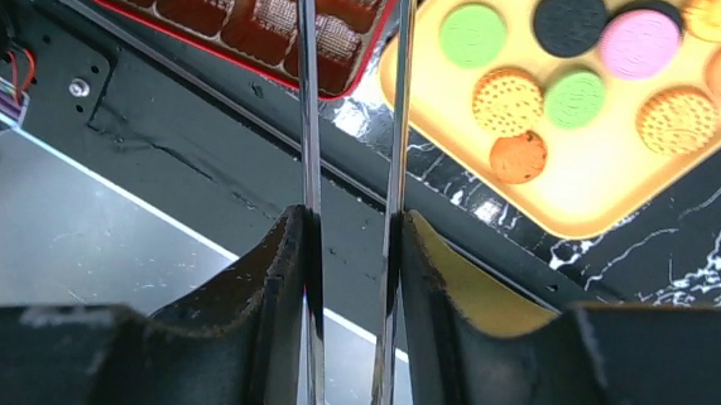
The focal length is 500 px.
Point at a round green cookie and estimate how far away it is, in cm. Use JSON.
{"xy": [472, 30], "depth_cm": 32.5}
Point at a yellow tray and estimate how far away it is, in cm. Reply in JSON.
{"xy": [601, 173], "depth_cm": 36.7}
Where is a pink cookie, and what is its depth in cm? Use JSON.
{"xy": [640, 41], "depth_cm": 30.5}
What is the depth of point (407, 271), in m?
0.094
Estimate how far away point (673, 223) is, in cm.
38.4
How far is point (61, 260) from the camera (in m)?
0.479
